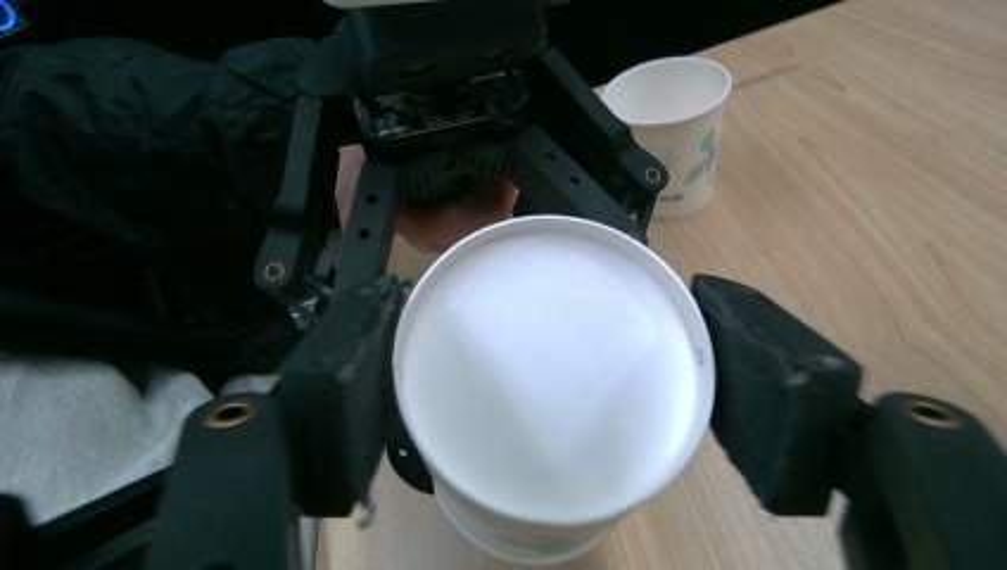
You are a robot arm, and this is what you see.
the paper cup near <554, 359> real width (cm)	5.6
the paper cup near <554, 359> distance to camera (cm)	8.2
